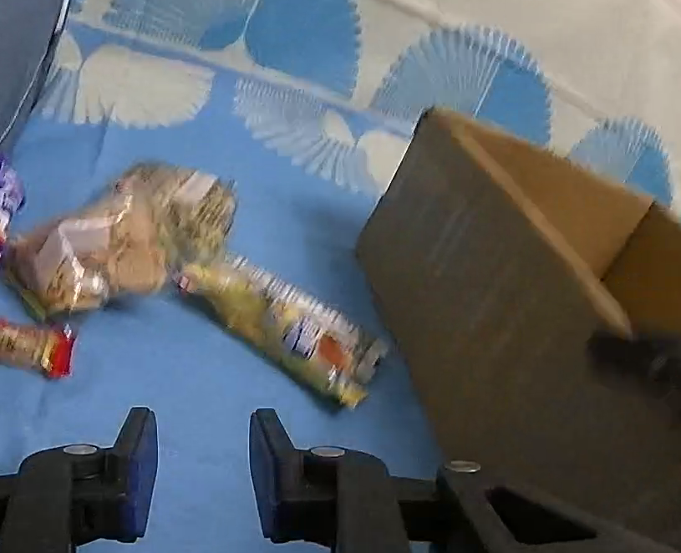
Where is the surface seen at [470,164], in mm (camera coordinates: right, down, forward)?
(80, -66, 369)

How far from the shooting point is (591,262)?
22.24 inches

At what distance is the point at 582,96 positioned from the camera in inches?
30.76

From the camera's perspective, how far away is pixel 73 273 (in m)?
0.28

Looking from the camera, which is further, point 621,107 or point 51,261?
point 621,107

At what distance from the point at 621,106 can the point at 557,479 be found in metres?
0.71

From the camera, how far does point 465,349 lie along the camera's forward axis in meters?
0.34

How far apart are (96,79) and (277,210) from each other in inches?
9.09

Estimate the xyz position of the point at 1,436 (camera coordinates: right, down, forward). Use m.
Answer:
(-0.135, 0.067, 0.219)

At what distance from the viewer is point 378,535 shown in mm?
79

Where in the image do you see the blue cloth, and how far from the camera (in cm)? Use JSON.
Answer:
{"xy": [208, 384], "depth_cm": 30.1}

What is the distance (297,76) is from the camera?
64.5 cm

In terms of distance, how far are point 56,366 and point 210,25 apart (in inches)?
17.75

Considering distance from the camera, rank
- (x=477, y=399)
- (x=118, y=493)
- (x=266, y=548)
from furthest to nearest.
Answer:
(x=477, y=399) > (x=266, y=548) > (x=118, y=493)

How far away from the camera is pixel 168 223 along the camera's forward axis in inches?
13.83

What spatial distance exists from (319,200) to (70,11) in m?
0.31

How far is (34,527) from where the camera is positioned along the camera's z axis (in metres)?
0.07

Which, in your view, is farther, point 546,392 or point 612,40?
point 612,40
